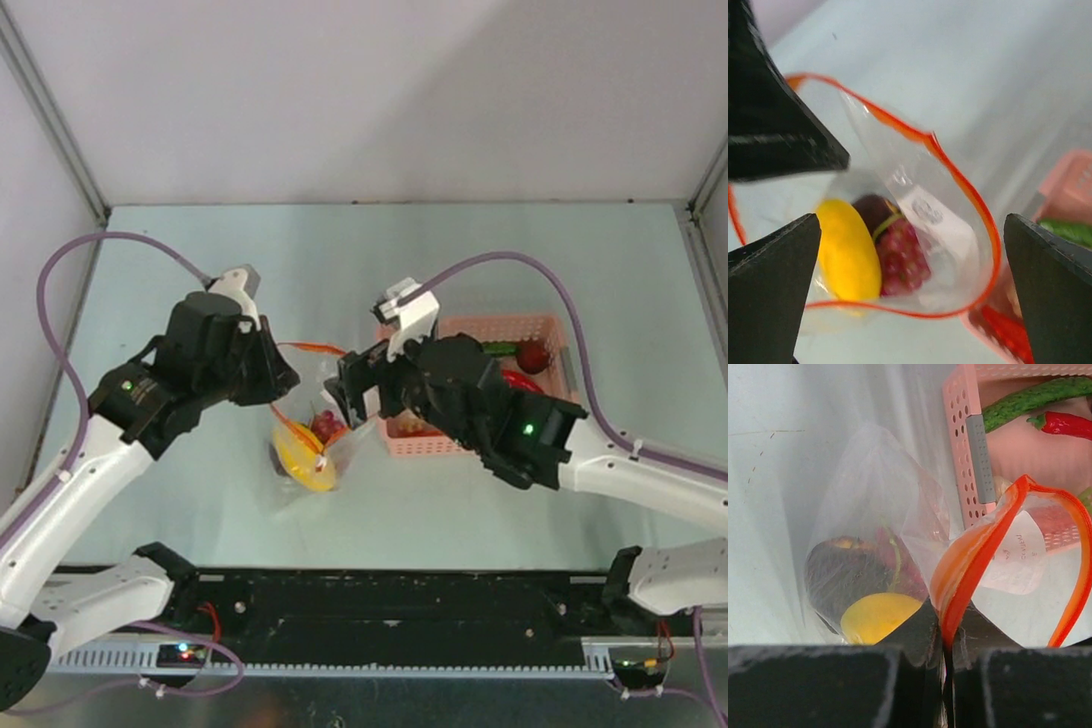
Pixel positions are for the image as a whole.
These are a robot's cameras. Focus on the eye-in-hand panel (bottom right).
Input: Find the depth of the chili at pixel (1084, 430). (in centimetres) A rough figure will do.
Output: I'd estimate 40cm.
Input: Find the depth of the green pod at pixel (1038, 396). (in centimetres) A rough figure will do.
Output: I'd estimate 37cm.
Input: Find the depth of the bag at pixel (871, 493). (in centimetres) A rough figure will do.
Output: I'd estimate 35cm.
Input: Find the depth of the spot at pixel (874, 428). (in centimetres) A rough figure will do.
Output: I'd estimate 34cm.
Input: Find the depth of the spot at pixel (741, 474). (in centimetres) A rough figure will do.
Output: I'd estimate 31cm.
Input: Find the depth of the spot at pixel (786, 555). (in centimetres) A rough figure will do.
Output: I'd estimate 33cm.
